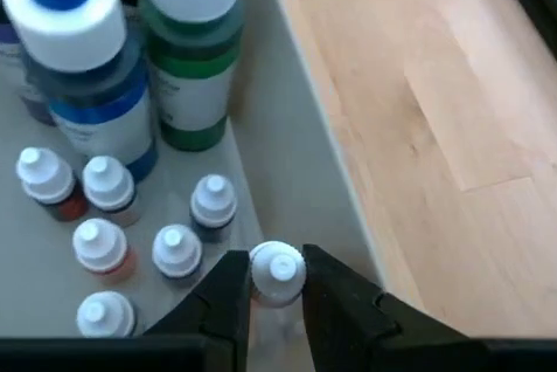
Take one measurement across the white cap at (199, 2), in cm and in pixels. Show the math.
Real span ≈ 2.4 cm
Edge pixels: (153, 2), (235, 2)
Apparent span = 235 - 153 = 82 px
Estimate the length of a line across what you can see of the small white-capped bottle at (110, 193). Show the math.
Real span ≈ 1.7 cm
Edge pixels: (97, 207), (130, 174)
Apparent span = sqrt((130 - 97)^2 + (207 - 174)^2) = 47 px
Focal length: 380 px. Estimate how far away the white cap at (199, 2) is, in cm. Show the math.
Depth = focal length * real span / apparent span = 380 * 2.4 / 82 = 11.1 cm
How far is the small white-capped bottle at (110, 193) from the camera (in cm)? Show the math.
Depth = focal length * real span / apparent span = 380 * 1.7 / 47 = 13.7 cm
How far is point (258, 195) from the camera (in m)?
0.17
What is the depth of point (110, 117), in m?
0.12
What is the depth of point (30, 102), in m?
0.16
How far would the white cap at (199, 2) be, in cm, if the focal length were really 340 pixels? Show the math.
Depth = focal length * real span / apparent span = 340 * 2.4 / 82 = 10.0 cm
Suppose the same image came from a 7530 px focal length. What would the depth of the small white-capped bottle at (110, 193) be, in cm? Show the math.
Depth = focal length * real span / apparent span = 7530 * 1.7 / 47 = 272.4 cm
